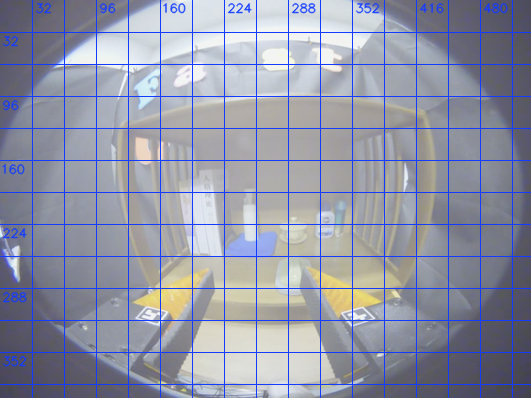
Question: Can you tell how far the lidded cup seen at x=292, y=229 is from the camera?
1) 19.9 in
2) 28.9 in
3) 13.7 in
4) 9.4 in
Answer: 1

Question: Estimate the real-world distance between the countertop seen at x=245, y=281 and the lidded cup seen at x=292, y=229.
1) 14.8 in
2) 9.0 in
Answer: 2

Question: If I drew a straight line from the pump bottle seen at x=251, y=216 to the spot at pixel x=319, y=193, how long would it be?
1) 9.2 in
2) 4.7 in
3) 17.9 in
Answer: 1

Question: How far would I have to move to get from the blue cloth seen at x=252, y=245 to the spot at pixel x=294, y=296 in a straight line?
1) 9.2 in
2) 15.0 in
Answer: 1

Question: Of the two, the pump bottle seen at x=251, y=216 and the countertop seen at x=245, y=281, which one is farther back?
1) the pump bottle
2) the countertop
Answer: 1

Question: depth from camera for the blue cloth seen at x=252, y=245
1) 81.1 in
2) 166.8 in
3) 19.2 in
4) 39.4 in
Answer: 3

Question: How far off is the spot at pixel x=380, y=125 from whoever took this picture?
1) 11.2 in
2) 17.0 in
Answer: 1

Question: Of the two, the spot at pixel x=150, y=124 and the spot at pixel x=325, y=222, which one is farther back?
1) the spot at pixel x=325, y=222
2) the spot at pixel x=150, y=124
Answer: 1

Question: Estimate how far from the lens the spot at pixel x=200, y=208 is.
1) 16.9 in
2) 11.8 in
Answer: 1

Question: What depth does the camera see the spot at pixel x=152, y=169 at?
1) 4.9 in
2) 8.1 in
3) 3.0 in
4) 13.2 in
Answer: 4

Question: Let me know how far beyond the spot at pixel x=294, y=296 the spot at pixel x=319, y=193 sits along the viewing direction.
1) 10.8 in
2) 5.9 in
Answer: 1

